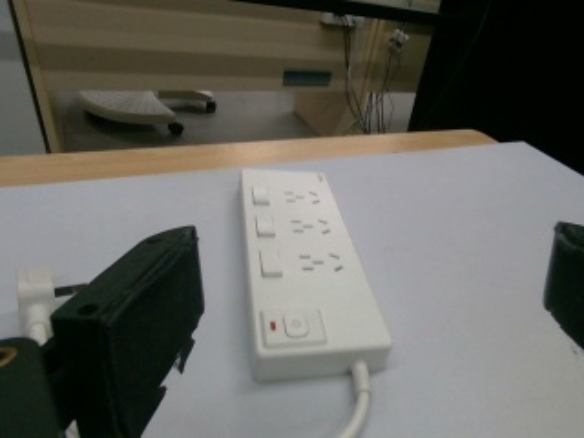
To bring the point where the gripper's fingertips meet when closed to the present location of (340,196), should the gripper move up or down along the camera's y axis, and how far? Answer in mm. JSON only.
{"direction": "up", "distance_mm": 32}

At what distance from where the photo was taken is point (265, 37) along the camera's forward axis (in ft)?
4.669

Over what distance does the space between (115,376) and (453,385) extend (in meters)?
0.246

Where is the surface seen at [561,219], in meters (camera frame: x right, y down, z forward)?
(0.333, 0.001, 0.457)

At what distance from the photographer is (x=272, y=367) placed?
235 millimetres

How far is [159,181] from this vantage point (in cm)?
40.5

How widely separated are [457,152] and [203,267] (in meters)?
0.429

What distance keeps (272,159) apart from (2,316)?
1.080 feet

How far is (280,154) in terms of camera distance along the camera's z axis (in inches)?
20.99

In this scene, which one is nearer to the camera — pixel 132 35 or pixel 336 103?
pixel 132 35

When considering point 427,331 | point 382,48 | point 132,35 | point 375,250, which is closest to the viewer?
point 427,331

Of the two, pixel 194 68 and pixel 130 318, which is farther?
pixel 194 68

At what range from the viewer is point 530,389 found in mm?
255

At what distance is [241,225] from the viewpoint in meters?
0.364

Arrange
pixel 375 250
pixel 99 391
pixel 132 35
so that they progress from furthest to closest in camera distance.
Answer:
pixel 132 35, pixel 375 250, pixel 99 391

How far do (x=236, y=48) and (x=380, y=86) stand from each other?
2.140 feet

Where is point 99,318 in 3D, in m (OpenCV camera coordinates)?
(-0.029, 0.015, 0.063)

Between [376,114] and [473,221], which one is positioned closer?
[473,221]

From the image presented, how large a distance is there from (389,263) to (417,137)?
371 millimetres

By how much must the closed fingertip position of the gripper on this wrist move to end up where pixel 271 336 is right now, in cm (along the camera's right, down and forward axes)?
(-3.3, 6.2, 12.5)

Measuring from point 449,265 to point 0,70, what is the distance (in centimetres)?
135.0

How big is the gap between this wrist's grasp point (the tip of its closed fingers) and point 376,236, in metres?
0.271

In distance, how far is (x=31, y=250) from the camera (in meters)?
0.309

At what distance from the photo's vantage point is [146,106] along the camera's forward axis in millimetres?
1806

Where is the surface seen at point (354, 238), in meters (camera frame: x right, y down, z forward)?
(0.060, 0.018, 0.370)

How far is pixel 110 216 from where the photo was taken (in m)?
0.352

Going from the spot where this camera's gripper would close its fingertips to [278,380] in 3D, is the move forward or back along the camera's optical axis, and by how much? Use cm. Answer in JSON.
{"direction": "forward", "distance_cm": 13.0}
